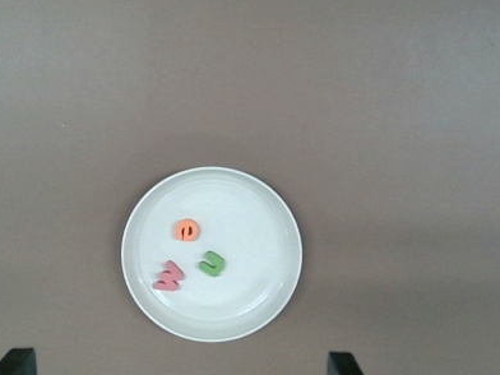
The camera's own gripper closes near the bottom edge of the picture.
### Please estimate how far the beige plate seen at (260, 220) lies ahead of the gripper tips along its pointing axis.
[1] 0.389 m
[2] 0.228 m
1

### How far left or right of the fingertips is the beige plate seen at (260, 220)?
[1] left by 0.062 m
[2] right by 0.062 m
2

